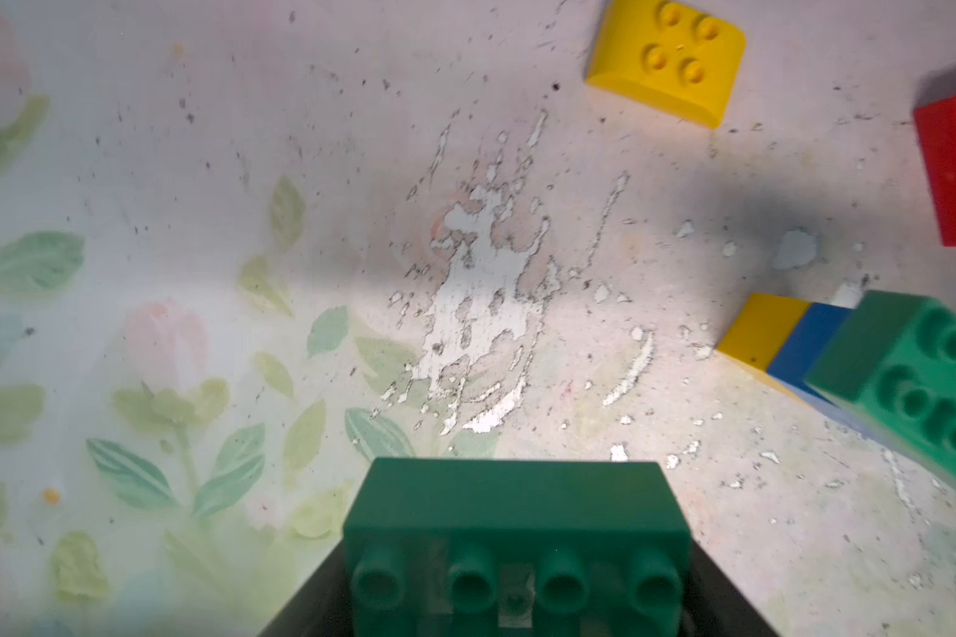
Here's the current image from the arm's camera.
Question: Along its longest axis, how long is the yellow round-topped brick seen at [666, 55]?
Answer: Around 6.1 cm, longest side.

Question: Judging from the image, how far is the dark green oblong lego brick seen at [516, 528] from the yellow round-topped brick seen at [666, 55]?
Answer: Approximately 16.8 cm.

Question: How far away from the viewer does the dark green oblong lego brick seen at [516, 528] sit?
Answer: 6.6 cm.

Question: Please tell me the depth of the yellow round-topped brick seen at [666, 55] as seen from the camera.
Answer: I'd estimate 16.3 cm.

